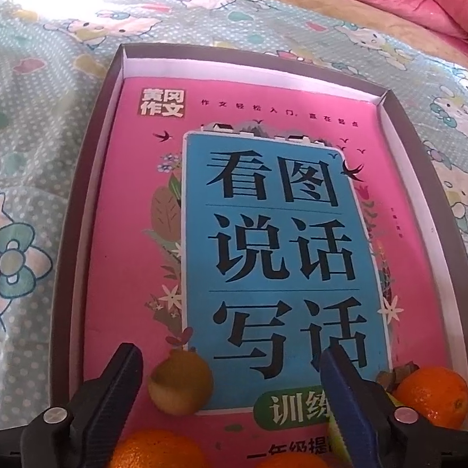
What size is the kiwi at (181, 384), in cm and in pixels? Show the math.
True size ≈ 2.6 cm
Edges: (160, 363), (203, 406)
Apparent size = √((203 - 160)² + (406 - 363)²) = 61 px
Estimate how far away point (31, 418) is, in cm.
11.6
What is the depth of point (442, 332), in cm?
18.0
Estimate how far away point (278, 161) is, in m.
0.205
